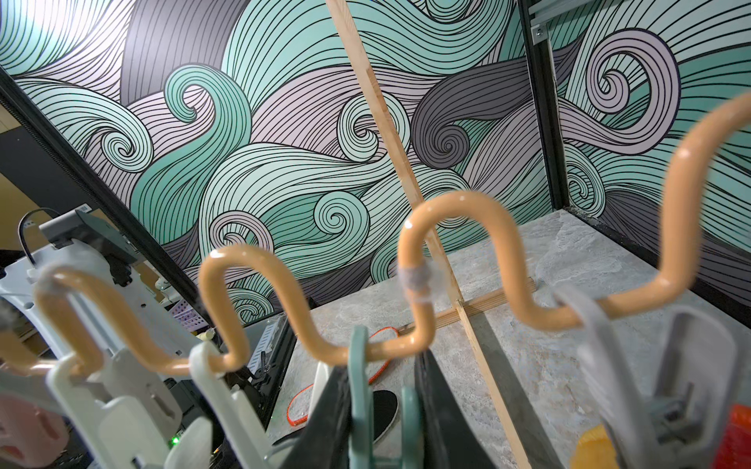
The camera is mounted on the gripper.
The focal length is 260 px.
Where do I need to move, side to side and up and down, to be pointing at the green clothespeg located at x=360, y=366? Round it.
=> left 1 cm, up 2 cm
